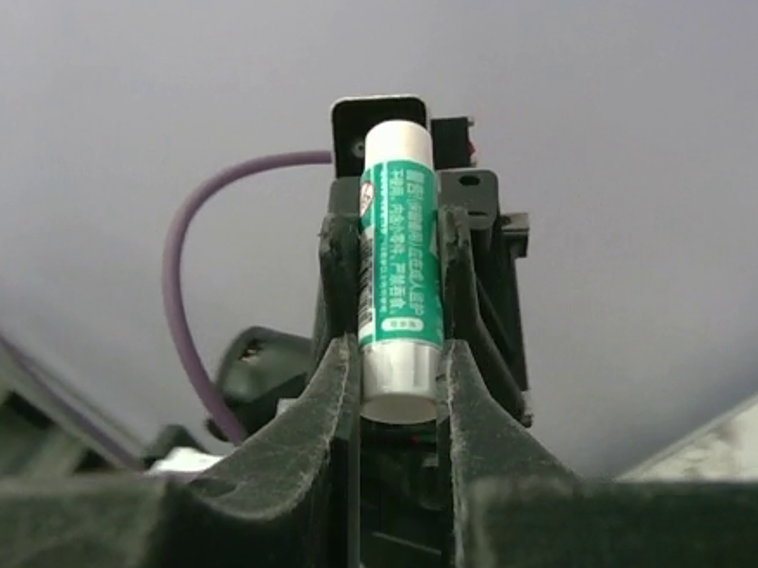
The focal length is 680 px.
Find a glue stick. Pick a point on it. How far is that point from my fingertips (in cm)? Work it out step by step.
Where the fingertips would meet: pixel (412, 353), depth ≈ 14.9 cm
Glue stick: pixel (402, 272), depth ≈ 14.8 cm
Forward = object depth - fingertip depth = 14.8 - 14.9 = -0.1 cm
Right of the fingertips ≈ -0.2 cm
Down from the fingertips ≈ -1.8 cm
Distance = sqrt(forward^2 + right^2 + down^2) = sqrt((-0.1)^2 + (-0.2)^2 + (-1.8)^2) = 1.8 cm
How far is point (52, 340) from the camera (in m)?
0.722
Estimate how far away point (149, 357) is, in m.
0.735
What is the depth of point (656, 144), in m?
0.653
